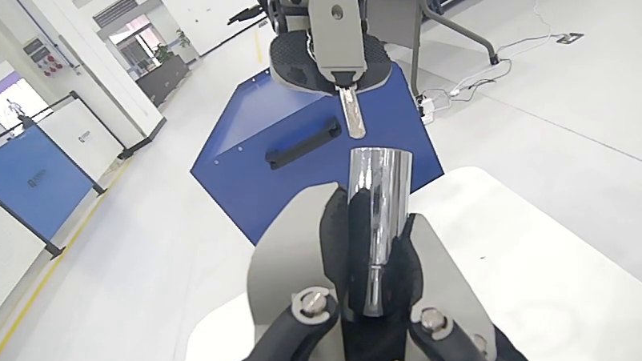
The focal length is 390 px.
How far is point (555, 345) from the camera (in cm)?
38.1
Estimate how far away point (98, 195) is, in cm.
479.6
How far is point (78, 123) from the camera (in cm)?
492.9
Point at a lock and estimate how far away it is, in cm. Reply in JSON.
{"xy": [380, 211], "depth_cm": 11.8}
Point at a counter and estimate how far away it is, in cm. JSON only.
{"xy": [607, 316], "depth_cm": 37.9}
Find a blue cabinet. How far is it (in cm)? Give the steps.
Position in the image: (262, 139)
Endpoints: (195, 178), (414, 106)
Size in the image = sqrt((414 - 195)^2 + (178 - 106)^2) = 231 px
Actual size: about 41.2 cm
Depth = focal length * actual size / size in the image = 390 * 41.2 / 231 = 69.6 cm
